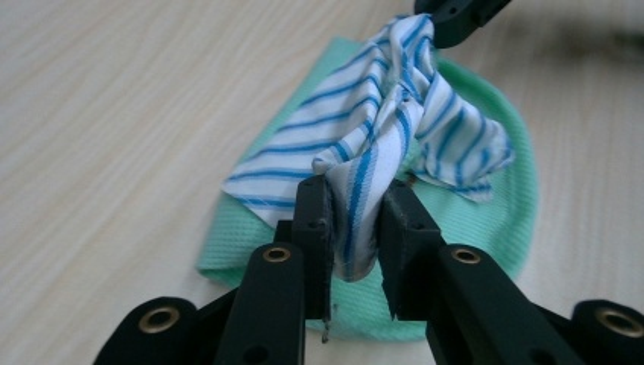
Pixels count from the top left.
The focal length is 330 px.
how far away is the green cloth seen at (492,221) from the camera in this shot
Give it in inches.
approximately 6.8in

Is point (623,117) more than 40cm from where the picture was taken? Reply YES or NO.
NO

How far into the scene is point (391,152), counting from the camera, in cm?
approximately 9.4cm

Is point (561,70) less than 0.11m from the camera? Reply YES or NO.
NO

